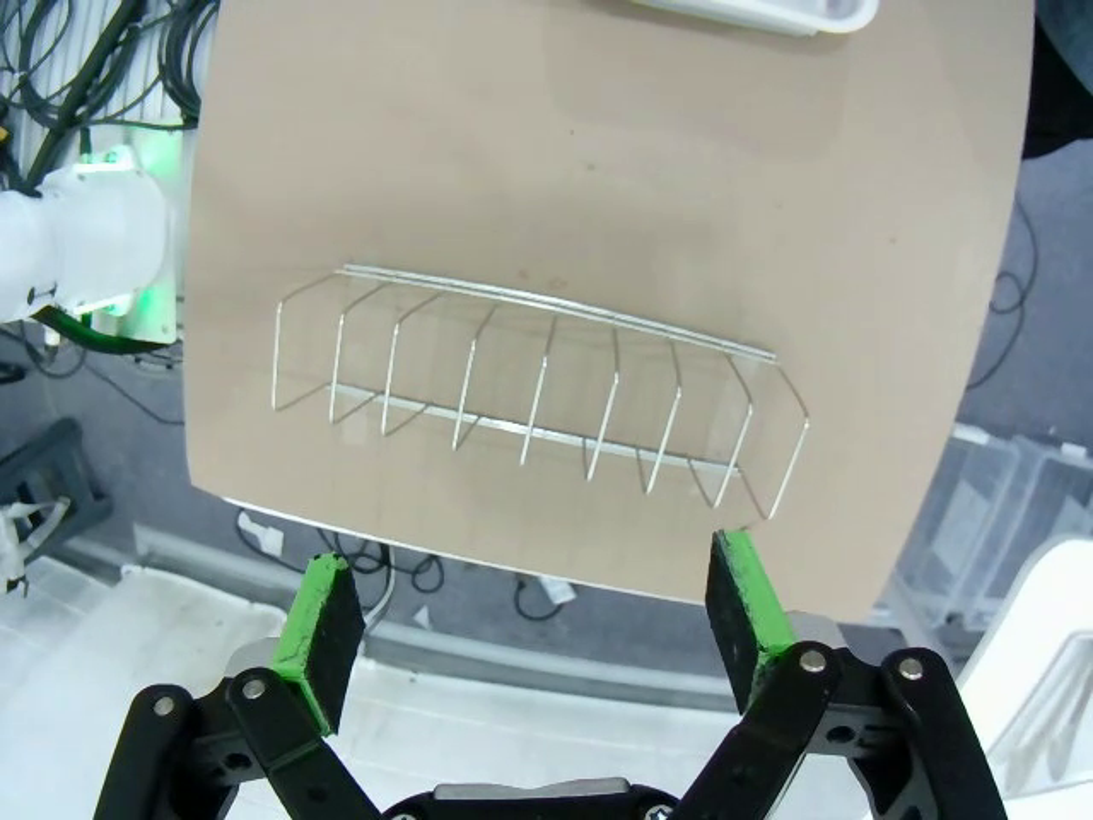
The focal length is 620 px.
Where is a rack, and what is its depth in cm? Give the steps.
Pixel: (530, 366)
Edges: (521, 465), (558, 298)
Size in pixels = sqrt((558 - 521)**2 + (465 - 298)**2) = 171 px
True size ~ 11.7 cm
Depth = focal length * true size / size in pixels = 620 * 11.7 / 171 = 42.4 cm
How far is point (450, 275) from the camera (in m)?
0.41
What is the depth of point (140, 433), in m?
1.57
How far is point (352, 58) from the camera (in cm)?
36.1
